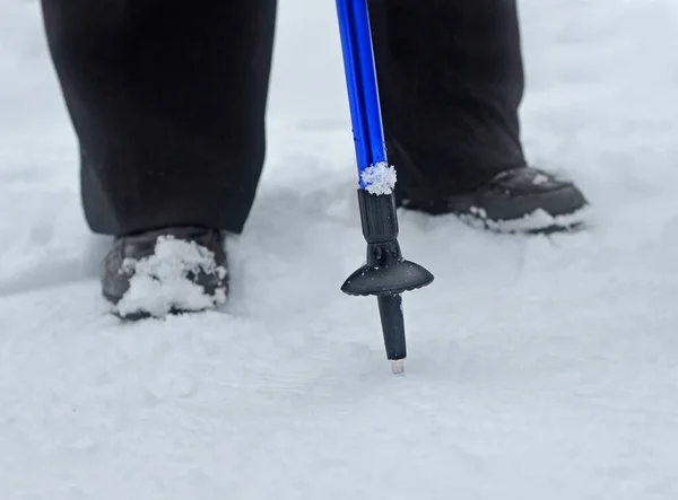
From where this photo was taken, how far away is the black boot at <515, 203> (m)? Round it. Leave out the unit.
1.6
How much distance separates the camera from the spot at <402, 427> (m)? Round it. Leave out the unit.
1.1
What depth would a depth sensor at the camera report for the spot at <213, 35> (m)? Round it. Leave out the unit.
1.5
How far is the spot at <67, 196> from me, looking through this camera (m)? Round it. Leave out the unit.
1.7
